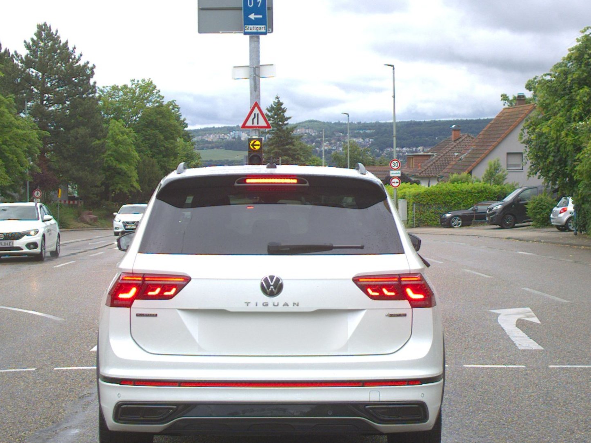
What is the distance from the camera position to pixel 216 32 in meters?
37.1

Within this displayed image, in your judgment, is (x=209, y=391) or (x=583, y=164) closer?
(x=209, y=391)

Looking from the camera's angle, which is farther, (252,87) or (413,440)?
(252,87)

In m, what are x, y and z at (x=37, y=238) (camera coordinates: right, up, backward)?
(-6.37, -0.43, -34.58)

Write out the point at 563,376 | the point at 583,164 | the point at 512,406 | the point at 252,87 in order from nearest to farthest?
the point at 512,406 → the point at 563,376 → the point at 252,87 → the point at 583,164

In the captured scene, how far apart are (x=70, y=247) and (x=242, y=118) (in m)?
5.87

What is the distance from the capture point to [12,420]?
936 centimetres

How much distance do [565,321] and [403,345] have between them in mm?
10585

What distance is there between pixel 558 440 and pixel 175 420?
9.62 ft

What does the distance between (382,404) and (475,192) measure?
66739 millimetres

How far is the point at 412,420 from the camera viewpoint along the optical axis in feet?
22.0

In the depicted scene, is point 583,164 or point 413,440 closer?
point 413,440

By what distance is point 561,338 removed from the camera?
48.4 ft

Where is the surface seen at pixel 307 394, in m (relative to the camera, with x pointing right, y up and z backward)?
(0.06, -0.82, -6.63)

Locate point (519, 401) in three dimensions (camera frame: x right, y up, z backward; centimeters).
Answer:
(165, -131, -1026)

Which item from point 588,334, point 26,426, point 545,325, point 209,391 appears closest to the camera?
point 209,391

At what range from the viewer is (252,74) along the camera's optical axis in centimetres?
3699

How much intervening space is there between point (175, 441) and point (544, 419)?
3483 millimetres

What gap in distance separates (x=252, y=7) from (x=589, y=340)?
23.1m

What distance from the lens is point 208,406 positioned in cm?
666

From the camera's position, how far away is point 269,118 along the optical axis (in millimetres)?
36791

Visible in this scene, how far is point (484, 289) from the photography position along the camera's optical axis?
72.4 ft

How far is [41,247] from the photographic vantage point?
114 ft
